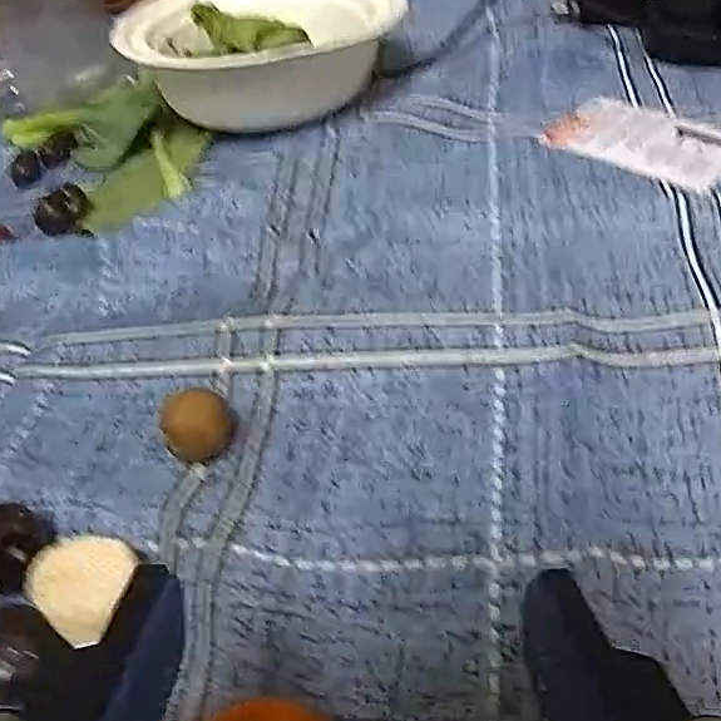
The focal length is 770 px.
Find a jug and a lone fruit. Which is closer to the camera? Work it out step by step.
Jug: pixel (29, 0), depth ~ 40.5 cm
Lone fruit: pixel (194, 420), depth ~ 21.4 cm
Compare the depths: 21.4 < 40.5
Closer: lone fruit
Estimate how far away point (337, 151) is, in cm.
33.7
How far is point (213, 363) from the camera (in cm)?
25.0
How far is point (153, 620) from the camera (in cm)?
10.1
